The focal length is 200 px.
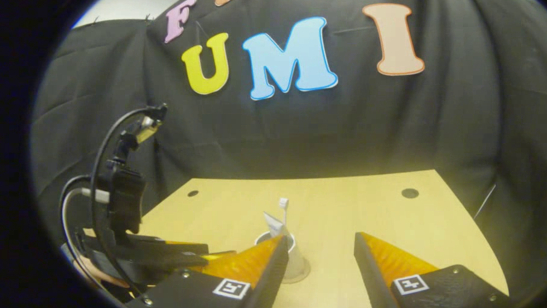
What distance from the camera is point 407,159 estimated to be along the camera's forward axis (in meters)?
0.548

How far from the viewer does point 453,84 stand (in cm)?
36.8

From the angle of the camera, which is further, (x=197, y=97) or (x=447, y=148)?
(x=197, y=97)

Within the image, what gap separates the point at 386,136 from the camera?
1.826ft

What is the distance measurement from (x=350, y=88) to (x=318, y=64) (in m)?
0.140

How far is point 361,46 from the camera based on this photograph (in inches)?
18.57

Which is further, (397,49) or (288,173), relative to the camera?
(288,173)

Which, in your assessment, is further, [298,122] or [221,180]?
[221,180]

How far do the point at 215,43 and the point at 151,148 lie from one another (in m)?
0.761

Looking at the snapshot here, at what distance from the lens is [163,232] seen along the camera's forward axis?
0.538m

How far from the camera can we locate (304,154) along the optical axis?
28.53 inches

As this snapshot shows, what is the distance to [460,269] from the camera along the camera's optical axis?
0.043 metres

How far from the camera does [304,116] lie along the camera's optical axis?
0.666 meters

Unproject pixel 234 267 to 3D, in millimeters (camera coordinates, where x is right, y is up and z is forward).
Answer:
(-28, -76, 98)

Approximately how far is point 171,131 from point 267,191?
697mm

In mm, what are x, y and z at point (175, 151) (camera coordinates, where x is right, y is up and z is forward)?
(-576, 17, 1028)

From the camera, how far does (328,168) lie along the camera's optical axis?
0.698 metres

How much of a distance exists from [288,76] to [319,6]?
12.80 inches

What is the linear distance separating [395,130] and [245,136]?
59.1 centimetres

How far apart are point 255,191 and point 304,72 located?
514 mm

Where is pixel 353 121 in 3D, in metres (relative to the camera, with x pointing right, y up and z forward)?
(0.258, 0.122, 0.588)
